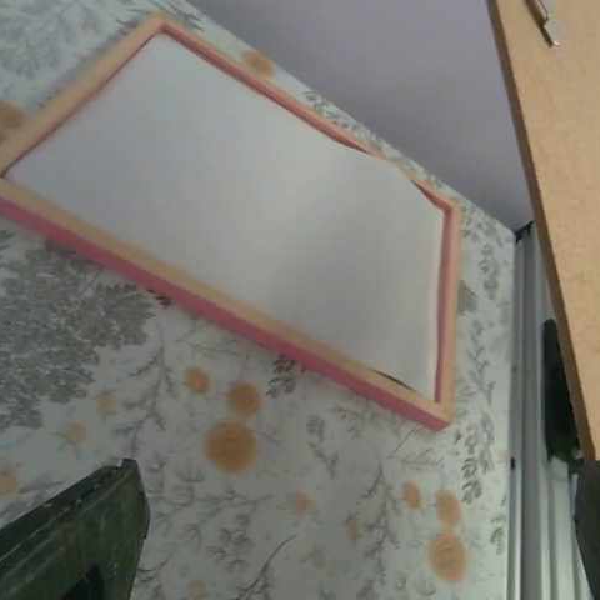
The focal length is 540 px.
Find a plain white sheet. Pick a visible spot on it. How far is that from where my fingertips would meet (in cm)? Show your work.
Where the fingertips would meet: at (359, 494), depth: about 9.5 cm
Plain white sheet: at (181, 163), depth: about 52.6 cm
Ahead = object depth - fingertip depth = 52.6 - 9.5 = 43.1 cm
Right of the fingertips: about -16.4 cm
Down from the fingertips: about -16.6 cm
Total distance = sqrt(ahead^2 + right^2 + down^2) = sqrt(43.1^2 + (-16.4)^2 + (-16.6)^2) = 49.0 cm
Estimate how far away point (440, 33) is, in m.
0.692
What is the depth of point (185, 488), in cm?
36.5
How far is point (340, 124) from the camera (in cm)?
72.8
